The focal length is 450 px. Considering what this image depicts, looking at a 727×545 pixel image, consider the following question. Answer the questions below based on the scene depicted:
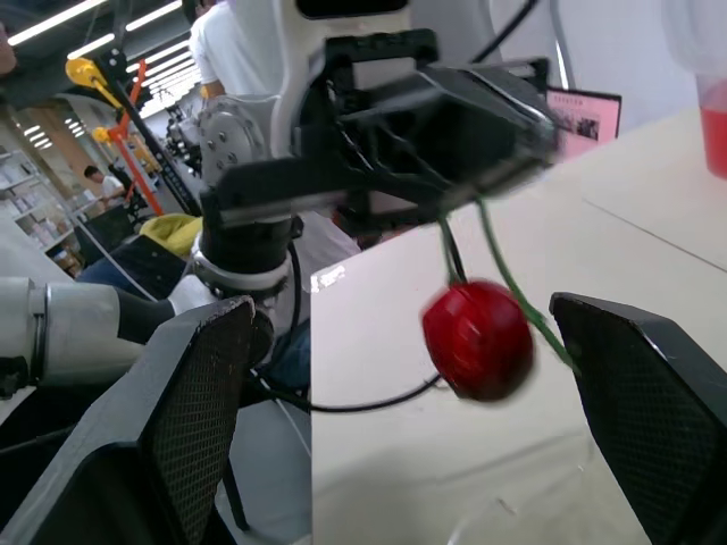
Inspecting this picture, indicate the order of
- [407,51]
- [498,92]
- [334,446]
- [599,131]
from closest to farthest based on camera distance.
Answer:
[498,92]
[407,51]
[334,446]
[599,131]

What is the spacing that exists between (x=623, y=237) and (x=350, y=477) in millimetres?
376

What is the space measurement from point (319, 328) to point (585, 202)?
0.383 meters

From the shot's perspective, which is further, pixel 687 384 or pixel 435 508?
pixel 435 508

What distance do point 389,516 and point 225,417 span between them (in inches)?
11.03

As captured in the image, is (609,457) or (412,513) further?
(412,513)

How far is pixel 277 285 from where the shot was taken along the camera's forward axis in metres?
0.309

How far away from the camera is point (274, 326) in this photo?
1.090ft

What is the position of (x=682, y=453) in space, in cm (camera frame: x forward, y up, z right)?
(6.2, -2.6, 4.5)

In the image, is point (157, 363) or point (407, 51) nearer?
point (157, 363)

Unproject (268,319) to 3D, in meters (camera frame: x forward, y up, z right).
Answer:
(0.319, -0.033, -0.068)

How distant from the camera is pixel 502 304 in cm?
9.2

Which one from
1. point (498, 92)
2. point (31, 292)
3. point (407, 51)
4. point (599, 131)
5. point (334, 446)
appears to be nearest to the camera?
point (498, 92)

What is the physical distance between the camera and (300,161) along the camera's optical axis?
133mm

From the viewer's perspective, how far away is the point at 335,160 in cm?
13.4

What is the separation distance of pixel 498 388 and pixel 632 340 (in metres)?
0.029

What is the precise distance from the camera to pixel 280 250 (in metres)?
0.295

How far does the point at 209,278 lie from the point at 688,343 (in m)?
0.275

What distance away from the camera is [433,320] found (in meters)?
0.096

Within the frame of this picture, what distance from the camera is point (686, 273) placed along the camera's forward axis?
0.394 metres

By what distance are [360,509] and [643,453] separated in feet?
0.991

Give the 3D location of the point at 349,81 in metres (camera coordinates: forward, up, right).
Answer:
(0.135, 0.059, -0.004)

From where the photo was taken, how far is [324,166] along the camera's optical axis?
134 mm
